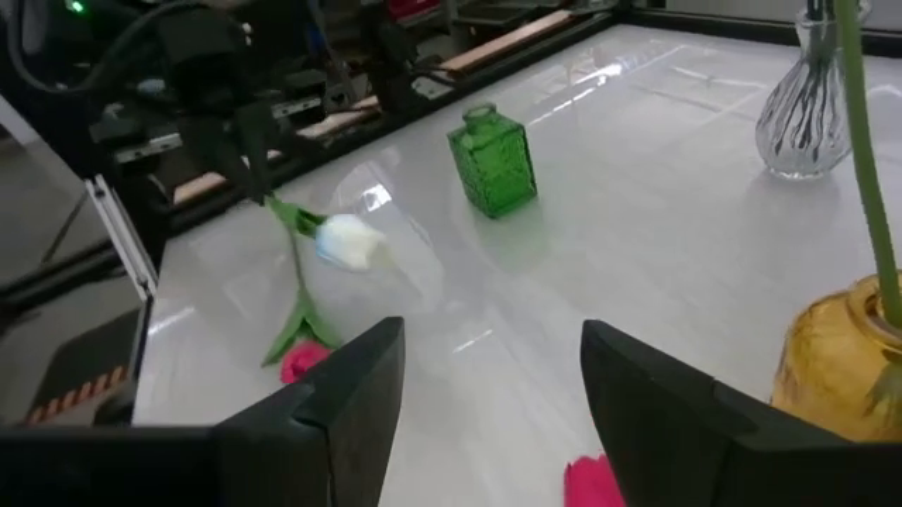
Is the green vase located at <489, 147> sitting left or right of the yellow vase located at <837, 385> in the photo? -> Left
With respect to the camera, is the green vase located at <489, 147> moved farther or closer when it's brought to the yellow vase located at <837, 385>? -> Closer
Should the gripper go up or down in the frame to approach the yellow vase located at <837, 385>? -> Down
